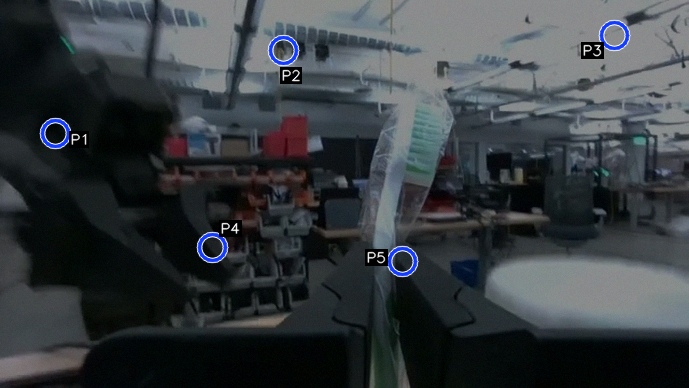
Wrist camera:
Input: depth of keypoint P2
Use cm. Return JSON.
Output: {"answer_cm": 434.9}
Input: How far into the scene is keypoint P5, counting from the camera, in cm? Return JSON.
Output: {"answer_cm": 8.9}
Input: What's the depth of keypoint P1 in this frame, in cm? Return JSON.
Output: {"answer_cm": 22.2}
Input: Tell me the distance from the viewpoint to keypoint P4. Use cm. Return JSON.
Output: {"answer_cm": 20.6}
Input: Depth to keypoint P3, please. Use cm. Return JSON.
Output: {"answer_cm": 411.3}
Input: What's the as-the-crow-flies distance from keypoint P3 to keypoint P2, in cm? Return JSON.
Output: {"answer_cm": 398.3}
